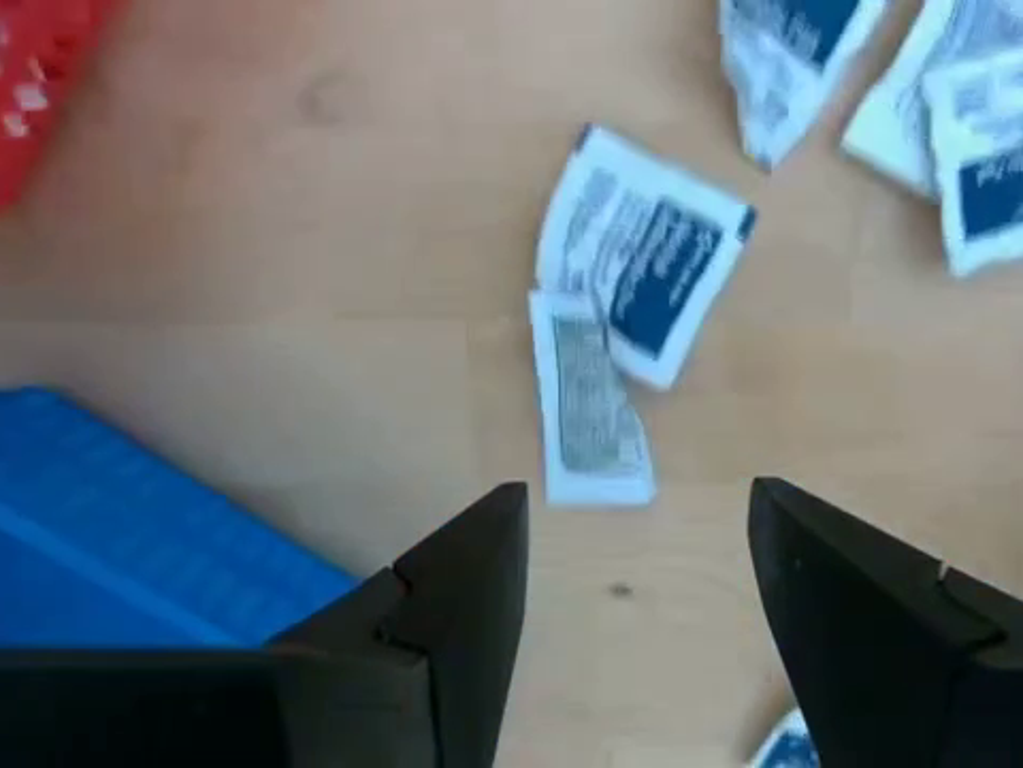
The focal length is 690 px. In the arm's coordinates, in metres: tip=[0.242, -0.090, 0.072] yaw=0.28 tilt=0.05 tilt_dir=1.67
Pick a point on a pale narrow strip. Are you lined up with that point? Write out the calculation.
Pale narrow strip: at (585, 406)
Going straight down, the gripper lands at: (608, 378)
Gap right in the image ≈ -0.005 m
Gap up in the image ≈ -0.008 m
Image right, in the arm's axes = (cos(yaw), sin(yaw)) = (cos(0.28), sin(0.28)) = (0.961, 0.276)
Image up, in the arm's axes = (-sin(yaw), cos(yaw)) = (-0.276, 0.961)
Move = gap right × image right + gap up × image up = -0.005 × (0.961, 0.276) + (-0.008) × (-0.276, 0.961) = (-0.003, -0.009) m
Goal = tip + move = (0.242, -0.090) + (-0.003, -0.009) = (0.239, -0.099) m
Distance to move = √((-0.003)² + (-0.009)²) = 0.009 m
Lined up (within 0.02 m)? 0.009 < 0.02, so yes
